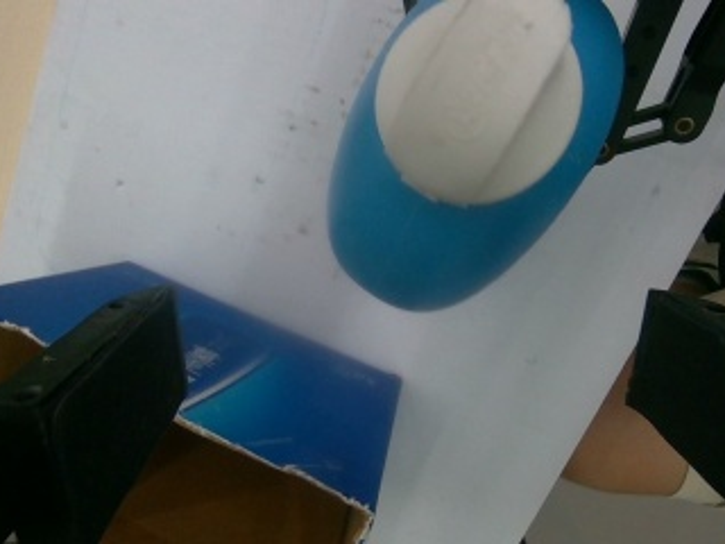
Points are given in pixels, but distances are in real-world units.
[request] How far off is the point at column 649, row 166 from the point at column 223, row 332?
[reply] ~0.314 metres
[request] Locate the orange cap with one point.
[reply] not in view
[request] At which pixel can you see the cap, and how far away, in m?
[reply] column 476, row 96, 0.068 metres
[request] I'd like to know the distance between the point at column 112, row 107 and the point at column 610, row 329.
[reply] ~0.415 metres
